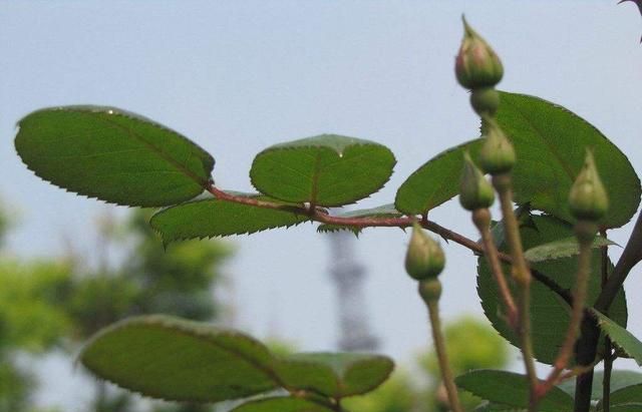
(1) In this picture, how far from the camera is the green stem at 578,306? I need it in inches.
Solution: 13 in.
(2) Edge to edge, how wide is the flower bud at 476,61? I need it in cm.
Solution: Somewhere near 1 cm.
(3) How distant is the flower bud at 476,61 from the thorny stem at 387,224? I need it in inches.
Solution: About 4 in apart.
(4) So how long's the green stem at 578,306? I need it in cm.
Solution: I'd guess 4 cm.
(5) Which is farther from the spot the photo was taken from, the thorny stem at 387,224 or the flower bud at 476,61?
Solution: The thorny stem is deeper.
